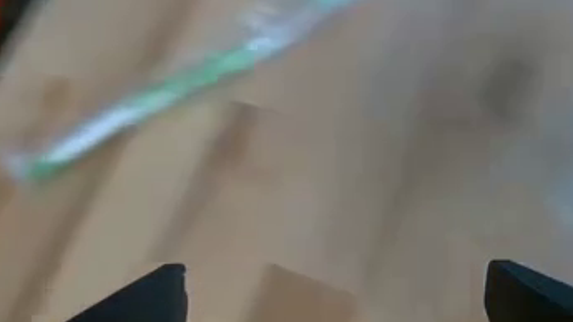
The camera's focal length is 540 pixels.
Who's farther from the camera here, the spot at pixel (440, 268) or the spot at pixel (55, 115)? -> The spot at pixel (55, 115)
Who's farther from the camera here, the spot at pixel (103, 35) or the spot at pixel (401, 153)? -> The spot at pixel (103, 35)
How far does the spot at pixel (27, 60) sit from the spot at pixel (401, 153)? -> 19.9 cm
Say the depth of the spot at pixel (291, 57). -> 24.8 cm
